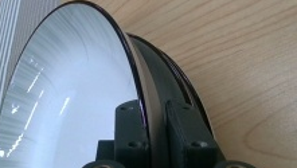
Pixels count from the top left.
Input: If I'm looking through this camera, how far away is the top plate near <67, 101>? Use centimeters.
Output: around 19.7 cm
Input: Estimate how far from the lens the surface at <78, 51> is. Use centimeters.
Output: around 18.4 cm
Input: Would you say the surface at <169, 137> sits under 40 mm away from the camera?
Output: no
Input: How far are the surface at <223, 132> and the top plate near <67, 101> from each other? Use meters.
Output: around 0.109 m
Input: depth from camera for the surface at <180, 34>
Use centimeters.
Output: around 17.8 cm
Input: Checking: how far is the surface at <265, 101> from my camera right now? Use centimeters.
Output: around 12.7 cm
